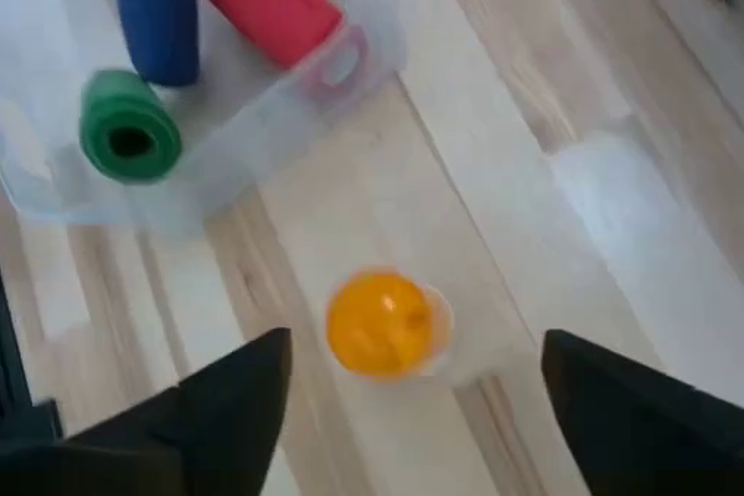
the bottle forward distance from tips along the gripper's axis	4 centimetres
